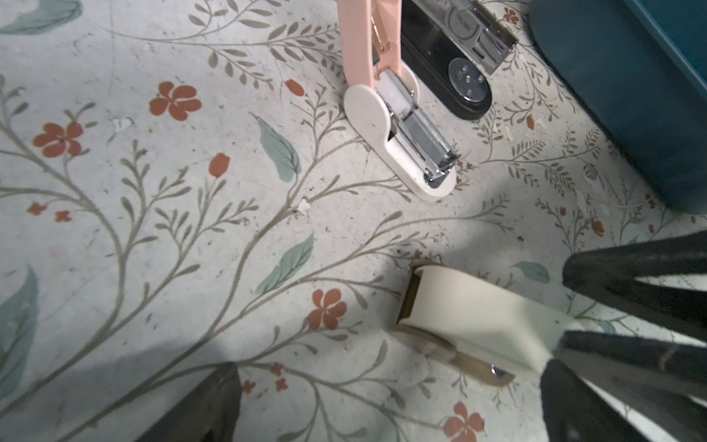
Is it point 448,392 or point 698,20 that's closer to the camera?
point 448,392
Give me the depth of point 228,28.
14.5cm
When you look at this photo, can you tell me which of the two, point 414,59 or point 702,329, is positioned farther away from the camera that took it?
point 414,59
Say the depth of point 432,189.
14.8cm
